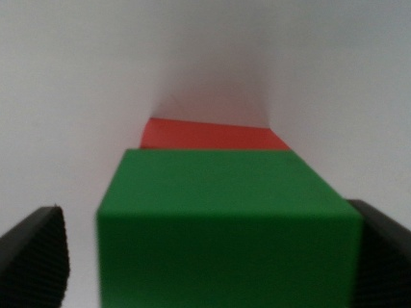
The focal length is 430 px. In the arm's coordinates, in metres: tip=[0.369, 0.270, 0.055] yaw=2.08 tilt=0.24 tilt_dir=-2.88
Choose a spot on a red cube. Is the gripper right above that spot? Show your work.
Red cube: pixel (207, 135)
Spot straight below the gripper: (204, 254)
Offset right in the image ≈ 0.006 m
Offset up in the image ≈ 0.027 m
Image right, in the arm's axes = (cos(yaw), sin(yaw)) = (cos(2.08), sin(2.08)) = (-0.487, 0.873)
Image up, in the arm's axes = (-sin(yaw), cos(yaw)) = (-0.873, -0.487)
Move = offset right × image right + offset up × image up = 0.006 × (-0.487, 0.873) + 0.027 × (-0.873, -0.487) = (-0.026, -0.008) m
New position = tip + move = (0.369, 0.270) + (-0.026, -0.008) = (0.343, 0.262) m
Length of the move = √((-0.026)² + (-0.008)²) = 0.027 m
Lined up (within 0.02 m)? 0.027 ≥ 0.02, so no
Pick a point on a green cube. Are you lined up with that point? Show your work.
Green cube: pixel (227, 221)
Spot straight below the gripper: (204, 254)
Offset right in the image ≈ 0.002 m
Offset up in the image ≈ 0.017 m
Image right, in the arm's axes = (cos(yaw), sin(yaw)) = (cos(2.08), sin(2.08)) = (-0.487, 0.873)
Image up, in the arm's axes = (-sin(yaw), cos(yaw)) = (-0.873, -0.487)
Move = offset right × image right + offset up × image up = 0.002 × (-0.487, 0.873) + 0.017 × (-0.873, -0.487) = (-0.016, -0.007) m
New position = tip + move = (0.369, 0.270) + (-0.016, -0.007) = (0.353, 0.263) m
Length of the move = √((-0.016)² + (-0.007)²) = 0.017 m
Lined up (within 0.02 m)? 0.017 < 0.02, so yes
